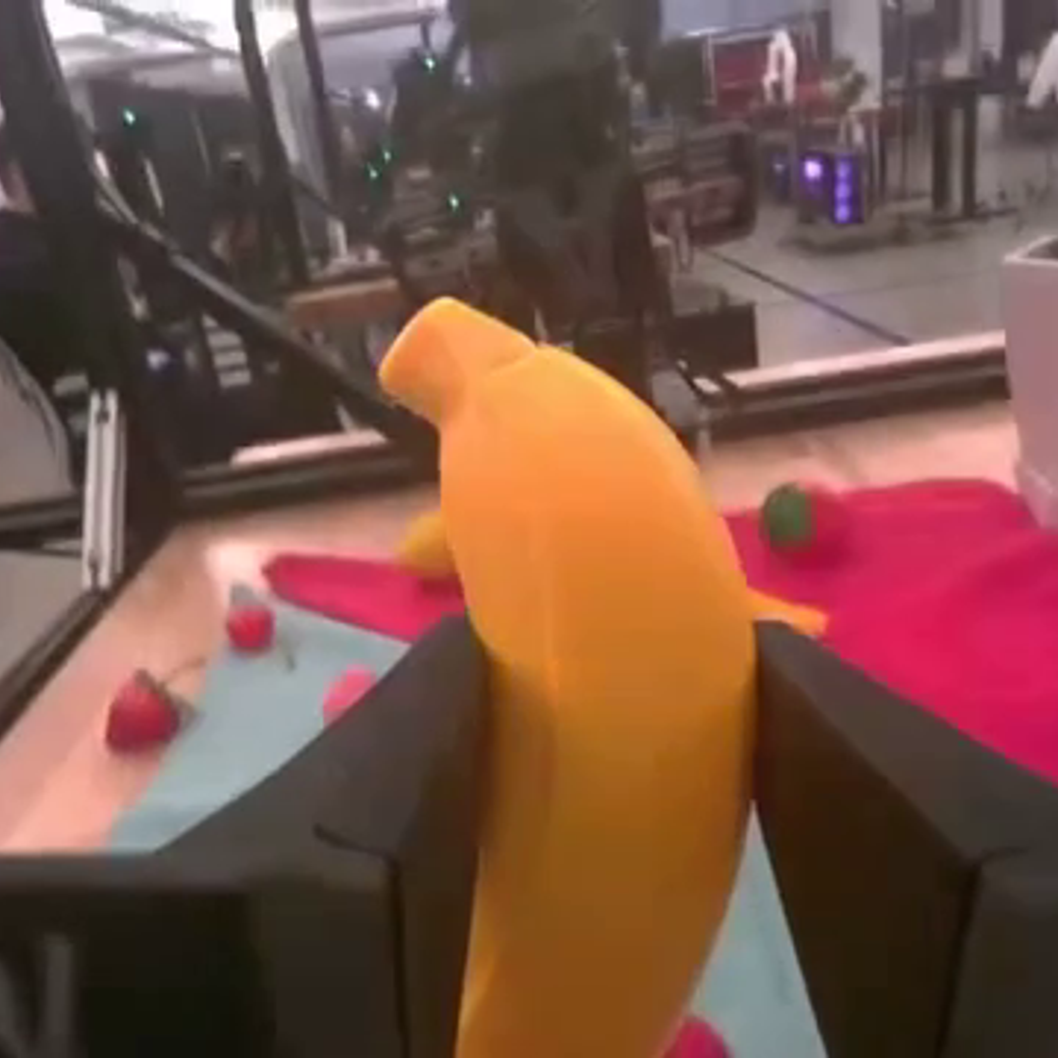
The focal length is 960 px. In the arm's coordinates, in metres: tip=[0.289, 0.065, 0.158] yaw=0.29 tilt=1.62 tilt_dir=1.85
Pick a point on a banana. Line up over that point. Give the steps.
Banana: pixel (586, 662)
Spot straight below the gripper: (600, 686)
Offset right in the picture ≈ -0.001 m
Offset up in the picture ≈ -0.014 m (measured in the arm's xy plane; from this camera angle, the point appears above the landing spot)
Picture right, in the arm's axes = (cos(yaw), sin(yaw)) = (cos(0.29), sin(0.29)) = (0.958, 0.286)
Picture up, in the arm's axes = (-sin(yaw), cos(yaw)) = (-0.286, 0.958)
Move = offset right × picture right + offset up × picture up = -0.001 × (0.958, 0.286) + (-0.014) × (-0.286, 0.958) = (0.003, -0.014) m
Goal = tip + move = (0.289, 0.065) + (0.003, -0.014) = (0.292, 0.051) m
Length of the move = √(0.003² + (-0.014)²) = 0.014 m
Lined up before the move (within 0.02 m)? 0.014 < 0.02, so yes
